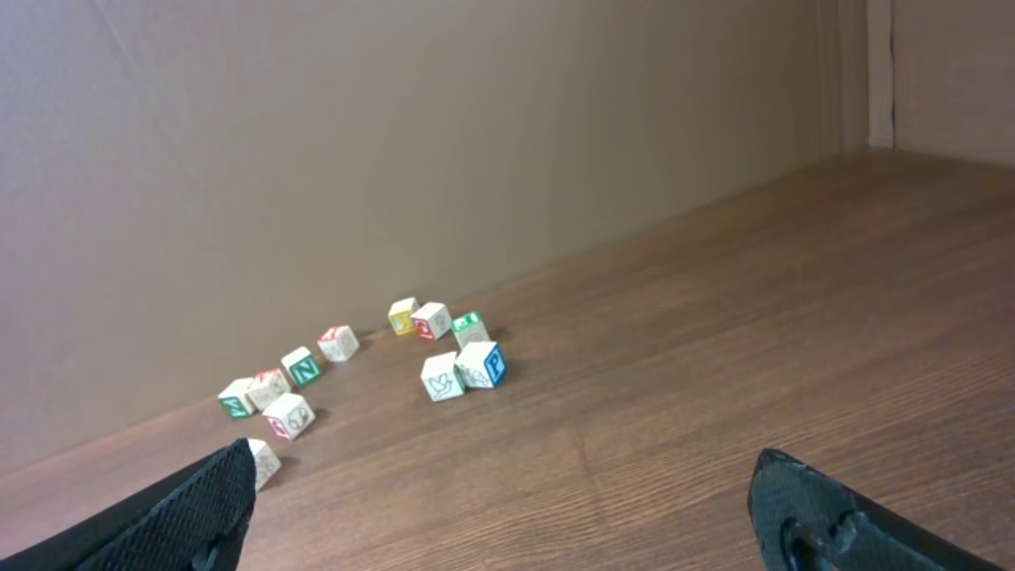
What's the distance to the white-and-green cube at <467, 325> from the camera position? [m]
Its depth is about 0.50 m.

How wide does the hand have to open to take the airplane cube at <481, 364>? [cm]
About 4 cm across.

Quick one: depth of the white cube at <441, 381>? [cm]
The depth is 45 cm.

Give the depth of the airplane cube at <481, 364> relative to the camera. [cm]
Looks like 44 cm.

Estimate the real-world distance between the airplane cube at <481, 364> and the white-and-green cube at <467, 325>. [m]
roughly 0.07 m

